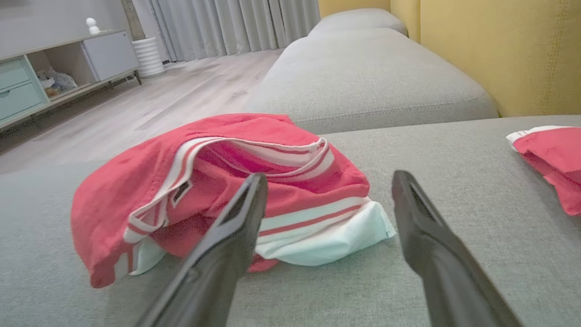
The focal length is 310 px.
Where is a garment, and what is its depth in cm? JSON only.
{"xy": [150, 202], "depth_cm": 18.9}
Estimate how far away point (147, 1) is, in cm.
339.1
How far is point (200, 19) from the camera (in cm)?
345.7
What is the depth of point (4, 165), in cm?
154.1
